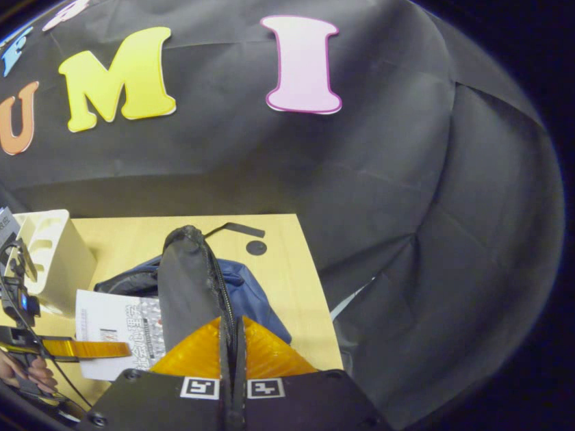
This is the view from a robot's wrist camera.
Between the surface at [253, 185] and the surface at [364, 135], which is at greater depth?
Answer:
The surface at [253, 185]
How far is the wooden table at [283, 274] located from the surface at [253, 185]? Give it in mm.
Answer:
285 millimetres
Compared with the surface at [314, 184], is the surface at [294, 86] farther from the camera?
Answer:
Nope
What's the depth of the cream bookshelf at [57, 260] in this frame? Give it in mm.
Answer:
272 millimetres
how far away is the surface at [364, 135] from the cream bookshelf at [57, 260]
Give it in mm.
Answer:
796 millimetres
